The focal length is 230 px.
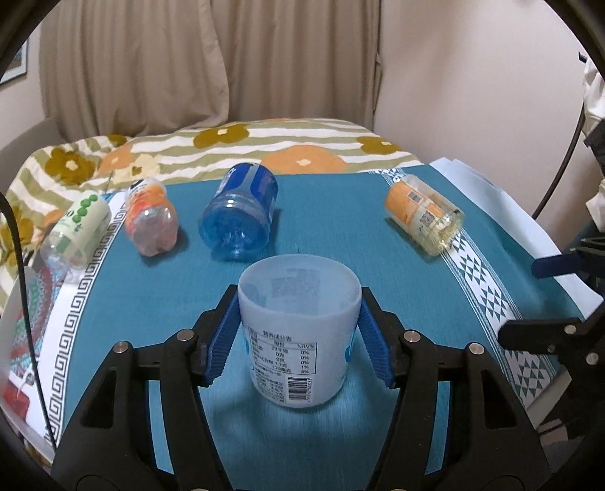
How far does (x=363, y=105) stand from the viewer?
4.187 feet

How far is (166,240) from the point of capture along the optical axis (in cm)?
20.2

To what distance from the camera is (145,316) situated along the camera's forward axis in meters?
0.16

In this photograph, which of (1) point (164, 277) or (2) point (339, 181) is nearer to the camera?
(1) point (164, 277)

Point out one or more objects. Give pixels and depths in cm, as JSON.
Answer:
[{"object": "pale blue plastic cup", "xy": [298, 329], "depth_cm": 8.7}, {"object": "teal cloth", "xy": [340, 234], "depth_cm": 24.6}, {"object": "flowered blanket", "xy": [264, 147], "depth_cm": 85.3}]

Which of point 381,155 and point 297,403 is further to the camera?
point 381,155

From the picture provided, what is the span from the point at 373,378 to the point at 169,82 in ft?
4.69

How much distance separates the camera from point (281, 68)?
108.9 centimetres

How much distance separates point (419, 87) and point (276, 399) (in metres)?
1.22

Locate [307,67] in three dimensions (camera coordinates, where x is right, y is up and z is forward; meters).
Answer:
(0.042, 0.953, 1.108)

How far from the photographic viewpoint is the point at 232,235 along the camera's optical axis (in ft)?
0.64

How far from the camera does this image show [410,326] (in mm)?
164

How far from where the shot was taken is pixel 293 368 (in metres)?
0.09

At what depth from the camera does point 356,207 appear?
0.28 metres

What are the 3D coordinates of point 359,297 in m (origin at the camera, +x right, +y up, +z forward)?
(0.026, -0.029, 0.097)

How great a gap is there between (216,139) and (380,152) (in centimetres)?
68.7

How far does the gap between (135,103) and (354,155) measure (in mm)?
1301

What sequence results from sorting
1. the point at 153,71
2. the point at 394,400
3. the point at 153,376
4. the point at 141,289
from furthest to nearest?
the point at 153,71 → the point at 141,289 → the point at 394,400 → the point at 153,376
